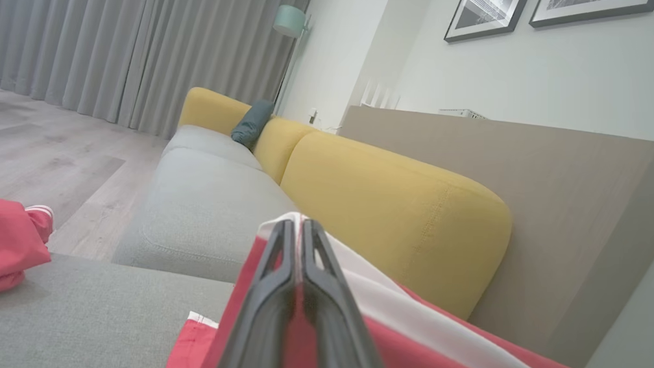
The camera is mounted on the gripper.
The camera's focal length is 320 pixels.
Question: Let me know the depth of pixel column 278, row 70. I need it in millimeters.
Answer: 3782

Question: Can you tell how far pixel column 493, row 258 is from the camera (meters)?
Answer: 0.849

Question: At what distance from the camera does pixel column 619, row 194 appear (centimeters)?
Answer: 73.0

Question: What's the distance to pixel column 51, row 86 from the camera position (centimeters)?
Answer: 291.7

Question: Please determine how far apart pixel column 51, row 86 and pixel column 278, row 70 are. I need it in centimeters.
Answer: 237.6

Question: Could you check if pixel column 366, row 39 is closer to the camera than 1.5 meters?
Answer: no

